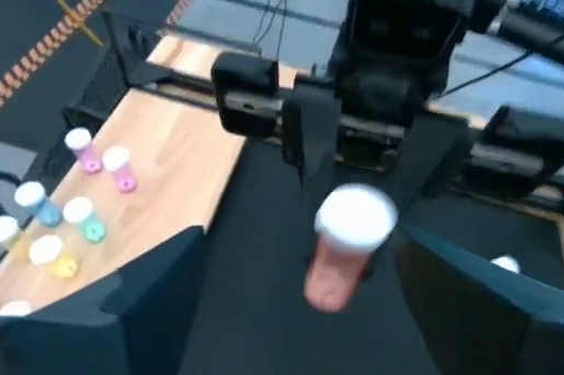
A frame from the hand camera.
Q1. If an editor dragged the two together until they overlapped, respecting occlusion by depth, which of the white cap at (356, 215) or the pink bottle at (78, 140) would stay fully visible?
A1. The white cap

Q2. Suppose a hand passes sideways just in front of the lens, blocking the pink bottle at (78, 140) earlier than the white cap at (356, 215). From which side, left or right, did it enter?
A2. Left

Q3. Pick the item nearer the photo's left edge: the pink bottle at (78, 140) or the white cap at (356, 215)?
A3. The pink bottle

Q4. Rebuilding this photo as paper cutout layers, should the pink bottle at (78, 140) be placed behind the white cap at (356, 215)?
A4. Yes

Q5. If you rotated this photo by 180 degrees, would the pink bottle at (78, 140) be the higher of the two, compared with the white cap at (356, 215)?
A5. No

